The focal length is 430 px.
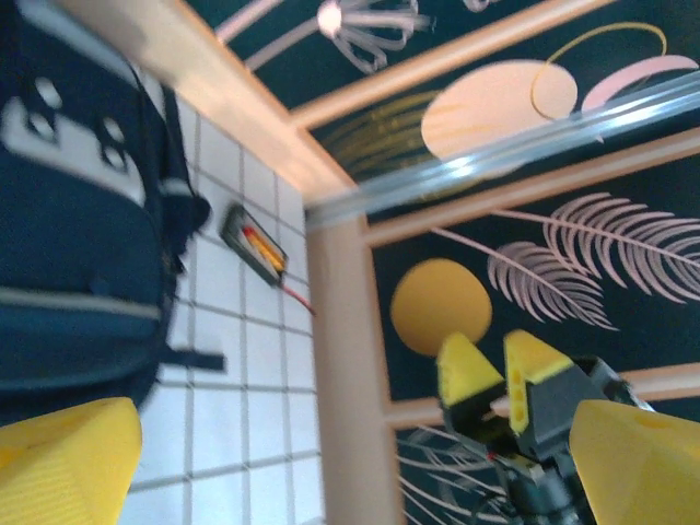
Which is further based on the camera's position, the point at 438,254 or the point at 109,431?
the point at 438,254

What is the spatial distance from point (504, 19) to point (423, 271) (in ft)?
1.409

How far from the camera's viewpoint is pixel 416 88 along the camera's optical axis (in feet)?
2.145

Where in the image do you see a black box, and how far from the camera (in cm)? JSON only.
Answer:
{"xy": [255, 238], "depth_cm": 67.4}

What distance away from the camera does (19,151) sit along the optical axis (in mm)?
311

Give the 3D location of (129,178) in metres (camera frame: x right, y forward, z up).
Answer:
(-0.199, 0.392, 0.079)

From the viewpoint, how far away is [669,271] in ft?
2.091

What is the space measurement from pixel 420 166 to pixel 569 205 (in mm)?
276

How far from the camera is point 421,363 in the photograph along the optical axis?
0.772m

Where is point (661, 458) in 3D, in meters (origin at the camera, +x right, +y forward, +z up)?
(0.050, 0.069, -0.031)

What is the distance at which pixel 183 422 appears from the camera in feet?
1.607

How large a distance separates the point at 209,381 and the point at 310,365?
25.4 cm

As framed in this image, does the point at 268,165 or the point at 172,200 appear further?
the point at 268,165

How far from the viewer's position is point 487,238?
785mm

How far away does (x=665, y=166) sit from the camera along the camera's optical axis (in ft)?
2.236

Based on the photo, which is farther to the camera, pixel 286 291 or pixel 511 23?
pixel 286 291

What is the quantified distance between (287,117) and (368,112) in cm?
12.9

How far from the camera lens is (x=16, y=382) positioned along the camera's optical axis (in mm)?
254
